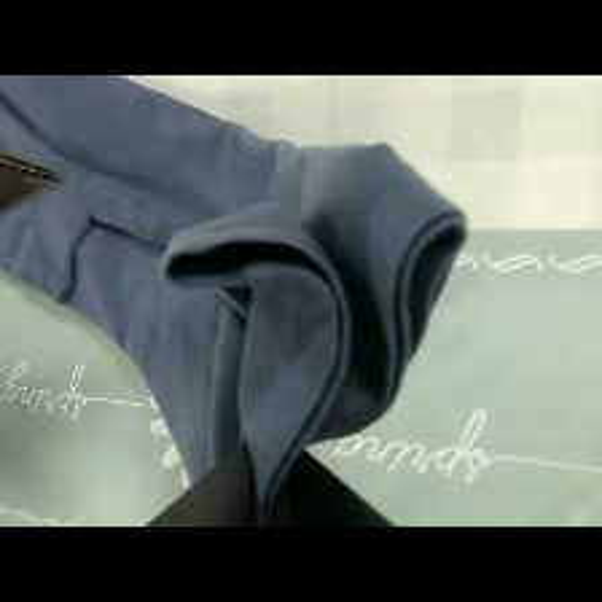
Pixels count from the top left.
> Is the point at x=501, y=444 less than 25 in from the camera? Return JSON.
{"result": true}
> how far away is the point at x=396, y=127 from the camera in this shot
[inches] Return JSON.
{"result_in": 15.2}
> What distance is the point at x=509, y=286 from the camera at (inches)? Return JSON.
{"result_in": 14.3}
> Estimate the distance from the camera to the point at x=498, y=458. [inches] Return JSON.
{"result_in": 14.6}
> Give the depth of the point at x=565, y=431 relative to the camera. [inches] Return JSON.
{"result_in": 13.9}
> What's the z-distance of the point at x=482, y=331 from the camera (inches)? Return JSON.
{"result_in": 14.7}
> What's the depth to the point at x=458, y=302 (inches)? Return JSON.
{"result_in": 14.9}
